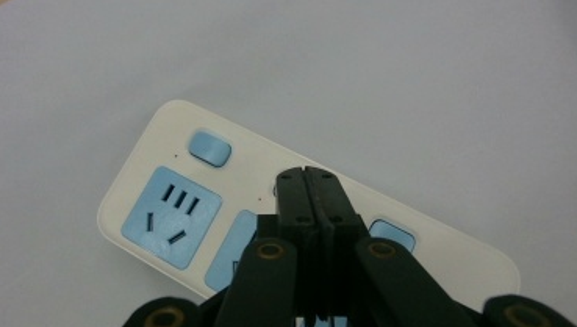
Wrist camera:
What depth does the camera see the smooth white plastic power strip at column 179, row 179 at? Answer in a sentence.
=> The distance between the camera and the smooth white plastic power strip at column 179, row 179 comes out to 14.5 centimeters.
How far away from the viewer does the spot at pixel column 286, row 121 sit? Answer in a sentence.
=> The spot at pixel column 286, row 121 appears at a camera distance of 18.2 centimeters.
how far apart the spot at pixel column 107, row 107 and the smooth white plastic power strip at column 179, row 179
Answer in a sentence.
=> Measured point to point, the spot at pixel column 107, row 107 and the smooth white plastic power strip at column 179, row 179 are 8.1 centimeters apart.
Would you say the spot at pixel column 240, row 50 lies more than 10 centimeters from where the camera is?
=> yep
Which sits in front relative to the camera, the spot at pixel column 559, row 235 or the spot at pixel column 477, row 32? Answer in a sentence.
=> In the comparison between the spot at pixel column 559, row 235 and the spot at pixel column 477, row 32, the closer to the camera is the spot at pixel column 559, row 235.
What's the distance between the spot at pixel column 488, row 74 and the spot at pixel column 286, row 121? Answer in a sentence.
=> The real-world distance between the spot at pixel column 488, row 74 and the spot at pixel column 286, row 121 is approximately 11.0 centimeters.
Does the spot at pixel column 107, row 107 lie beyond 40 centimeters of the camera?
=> nope
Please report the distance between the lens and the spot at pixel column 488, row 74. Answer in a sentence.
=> Along the camera's viewing axis, the spot at pixel column 488, row 74 is 18.4 centimeters out.
